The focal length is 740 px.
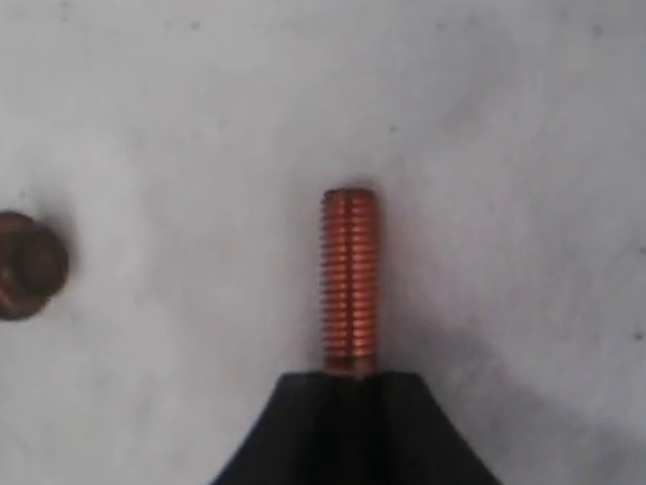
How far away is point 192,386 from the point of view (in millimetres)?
129

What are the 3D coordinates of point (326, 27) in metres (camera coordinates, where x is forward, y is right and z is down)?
(0.111, 0.001, -0.032)

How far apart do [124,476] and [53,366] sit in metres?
0.024

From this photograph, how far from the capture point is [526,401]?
4.25 inches

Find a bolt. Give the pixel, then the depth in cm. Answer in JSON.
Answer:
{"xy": [350, 277], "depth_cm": 10.8}

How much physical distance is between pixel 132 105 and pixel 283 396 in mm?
55

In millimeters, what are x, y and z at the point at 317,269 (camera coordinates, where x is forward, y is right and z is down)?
(117, -1, 4)

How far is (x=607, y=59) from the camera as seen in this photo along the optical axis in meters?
0.098

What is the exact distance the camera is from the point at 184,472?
0.132 m

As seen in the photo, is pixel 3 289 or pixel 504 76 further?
pixel 3 289

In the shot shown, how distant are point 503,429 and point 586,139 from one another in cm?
4.3

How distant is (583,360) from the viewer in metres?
0.104

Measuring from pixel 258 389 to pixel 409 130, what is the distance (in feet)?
0.161

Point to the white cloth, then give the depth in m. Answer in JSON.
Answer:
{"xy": [581, 126], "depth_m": 0.100}

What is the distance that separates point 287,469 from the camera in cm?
8.7

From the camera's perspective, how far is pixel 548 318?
0.105 metres

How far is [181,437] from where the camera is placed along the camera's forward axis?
5.15 inches

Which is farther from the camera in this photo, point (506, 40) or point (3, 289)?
point (3, 289)
